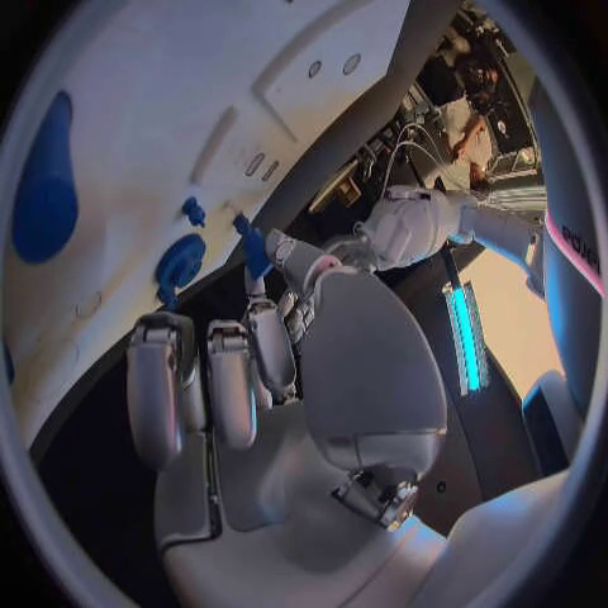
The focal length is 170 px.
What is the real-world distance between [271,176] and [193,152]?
132mm

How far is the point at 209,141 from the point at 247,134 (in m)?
0.03

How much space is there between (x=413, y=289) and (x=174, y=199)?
2932 millimetres

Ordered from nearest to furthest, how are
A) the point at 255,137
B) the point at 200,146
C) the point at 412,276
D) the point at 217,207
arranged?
1. the point at 200,146
2. the point at 255,137
3. the point at 217,207
4. the point at 412,276

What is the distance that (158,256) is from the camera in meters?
0.12

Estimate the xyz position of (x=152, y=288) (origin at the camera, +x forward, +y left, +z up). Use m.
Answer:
(0.146, 0.159, 0.014)

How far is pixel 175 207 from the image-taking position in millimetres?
104

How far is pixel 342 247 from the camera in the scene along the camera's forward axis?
23.3 cm

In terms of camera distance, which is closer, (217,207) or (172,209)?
(172,209)

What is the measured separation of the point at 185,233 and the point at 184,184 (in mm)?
57

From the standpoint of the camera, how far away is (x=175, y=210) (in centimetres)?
10.7

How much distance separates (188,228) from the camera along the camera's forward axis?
14.0 centimetres

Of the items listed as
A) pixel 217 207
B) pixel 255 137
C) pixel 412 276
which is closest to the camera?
pixel 255 137

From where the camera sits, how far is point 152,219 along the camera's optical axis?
0.09 m

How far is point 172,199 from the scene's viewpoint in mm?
96

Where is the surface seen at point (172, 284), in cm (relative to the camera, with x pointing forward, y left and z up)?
(15.7, 13.7, 1.7)

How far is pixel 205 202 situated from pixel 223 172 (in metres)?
0.03

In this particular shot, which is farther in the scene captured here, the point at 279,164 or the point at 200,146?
the point at 279,164

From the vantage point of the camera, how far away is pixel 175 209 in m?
0.11

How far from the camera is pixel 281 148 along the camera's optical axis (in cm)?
15.7

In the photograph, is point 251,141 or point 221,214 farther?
point 221,214

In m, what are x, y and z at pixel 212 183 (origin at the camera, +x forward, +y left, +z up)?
(0.114, 0.069, 0.077)

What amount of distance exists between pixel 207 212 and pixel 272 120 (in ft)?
0.31
